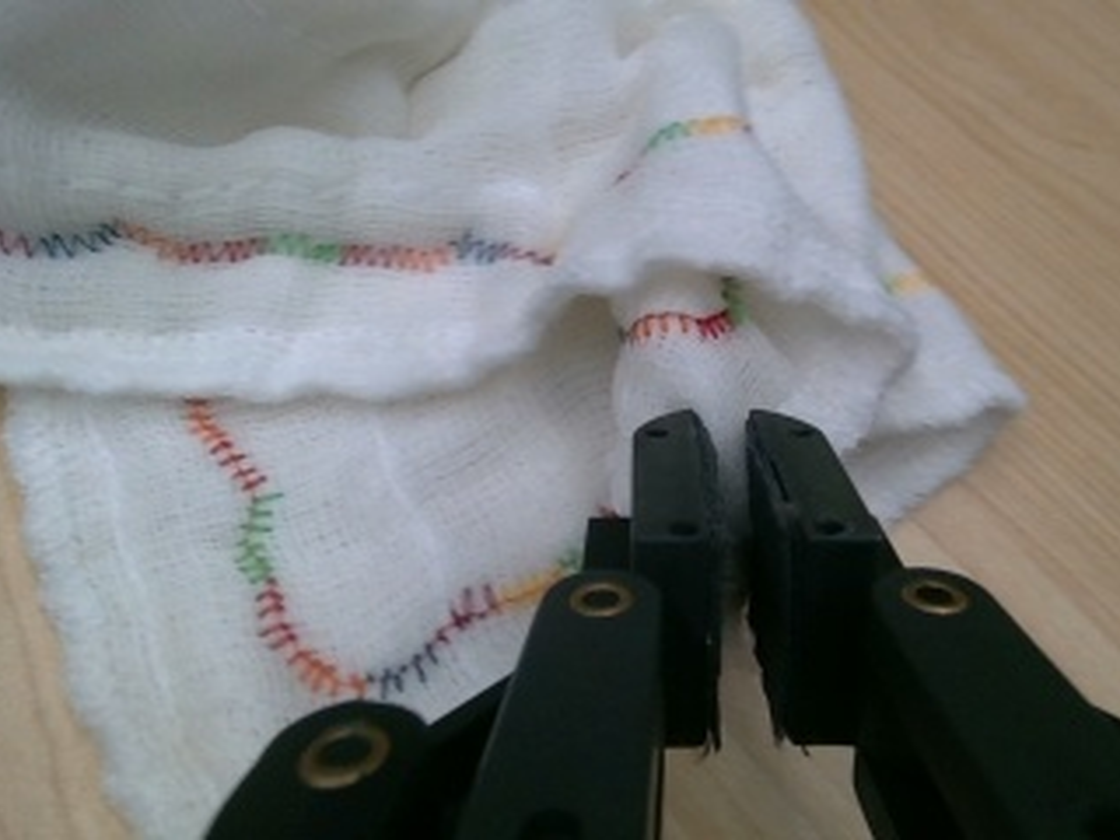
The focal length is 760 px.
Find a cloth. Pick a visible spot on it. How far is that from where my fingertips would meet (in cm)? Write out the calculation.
Where the fingertips would meet: pixel (720, 464), depth ≈ 11.2 cm
Cloth: pixel (355, 246), depth ≈ 12.2 cm
Forward = object depth - fingertip depth = 12.2 - 11.2 = 1.0 cm
Right of the fingertips ≈ -5.8 cm
Down from the fingertips ≈ -3.4 cm
Distance = sqrt(forward^2 + right^2 + down^2) = sqrt(1.0^2 + (-5.8)^2 + (-3.4)^2) = 6.8 cm
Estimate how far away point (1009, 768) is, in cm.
5.0
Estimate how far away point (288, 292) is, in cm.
11.5
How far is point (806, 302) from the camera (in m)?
0.10
